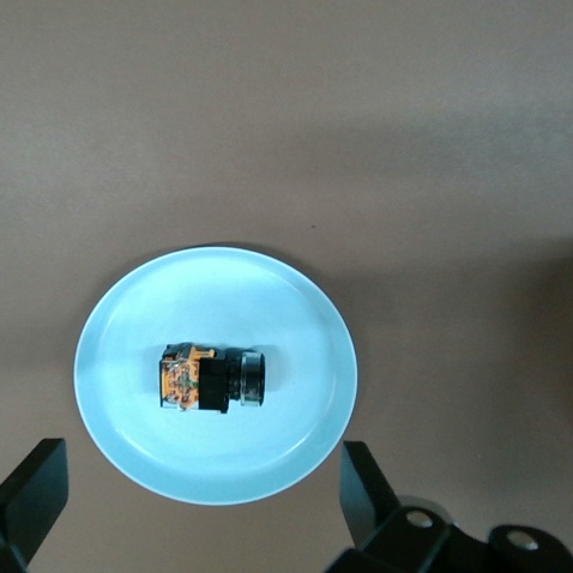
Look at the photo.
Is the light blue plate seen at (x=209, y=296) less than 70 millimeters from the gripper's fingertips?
no

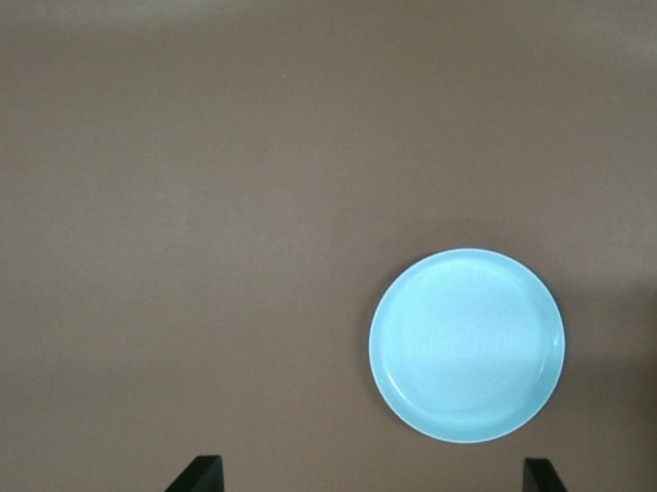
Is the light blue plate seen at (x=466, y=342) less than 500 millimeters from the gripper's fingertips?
yes

